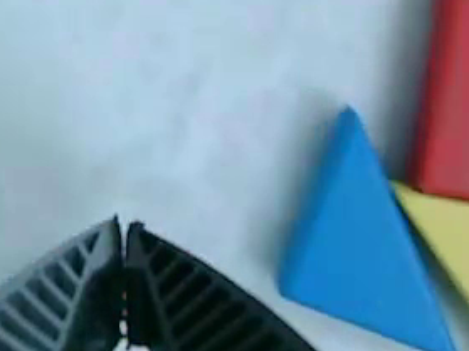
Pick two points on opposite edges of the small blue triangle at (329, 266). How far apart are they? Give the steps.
True size ≈ 2.4 cm
Endpoints: (280, 288), (407, 231)
Size in pixels = √((407 - 280)² + (288 - 231)²) = 139 px
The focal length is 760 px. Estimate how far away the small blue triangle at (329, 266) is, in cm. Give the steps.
Depth = focal length · true size / size in pixels = 760 · 2.4 / 139 = 13.1 cm
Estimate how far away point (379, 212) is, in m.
0.13
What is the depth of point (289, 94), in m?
0.13
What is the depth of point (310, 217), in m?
0.13
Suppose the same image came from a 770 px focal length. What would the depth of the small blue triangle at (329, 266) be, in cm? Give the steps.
Depth = focal length · true size / size in pixels = 770 · 2.4 / 139 = 13.3 cm
